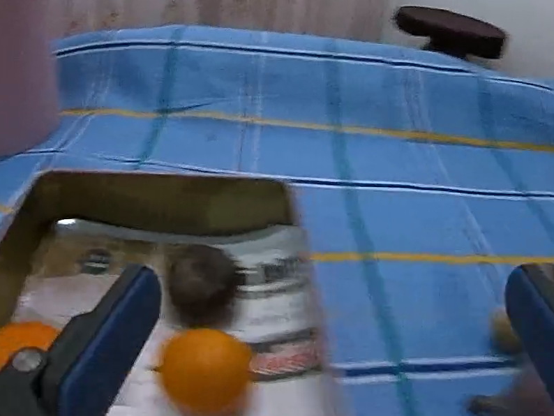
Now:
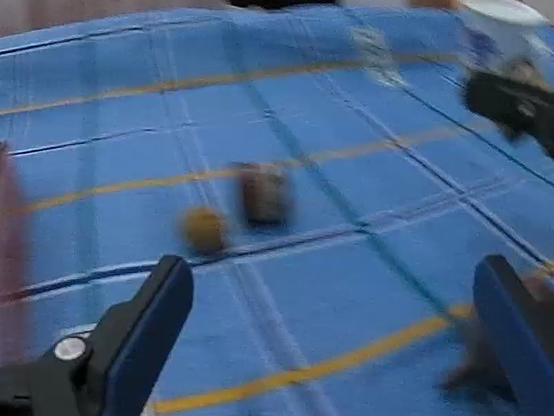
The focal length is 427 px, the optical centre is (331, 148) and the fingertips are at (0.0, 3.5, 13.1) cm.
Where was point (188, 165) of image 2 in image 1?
[473, 244]
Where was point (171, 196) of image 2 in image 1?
[462, 278]
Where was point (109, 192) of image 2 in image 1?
[393, 260]
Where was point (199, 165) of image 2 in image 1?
[482, 246]
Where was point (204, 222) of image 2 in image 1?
[504, 318]
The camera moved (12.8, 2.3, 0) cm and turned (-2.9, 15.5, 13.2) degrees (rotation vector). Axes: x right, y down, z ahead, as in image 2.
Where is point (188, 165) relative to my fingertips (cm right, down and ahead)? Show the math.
Match in image 1: (473, 244)
Lens distortion: too large to triangulate
Depth by eye ≈ 28.5 cm
Right of the camera ≈ -9.9 cm
Down from the camera ≈ 1.2 cm
Offset = (right, down, depth) - fingertips = (-9.9, 1.2, 28.5) - (0.0, 3.5, 13.1) = (-9.9, -2.3, 15.4) cm
Would closing now pinch that exact spot? no
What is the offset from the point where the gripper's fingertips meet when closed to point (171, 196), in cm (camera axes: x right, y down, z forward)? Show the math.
Match in image 1: (462, 278)
Lens distortion: too large to triangulate
Depth by eye ≈ 25.3 cm
Right of the camera ≈ -10.0 cm
Down from the camera ≈ 3.0 cm
Offset = (right, down, depth) - fingertips = (-10.0, 3.0, 25.3) - (0.0, 3.5, 13.1) = (-10.0, -0.5, 12.2) cm
Would closing now pinch that exact spot? no
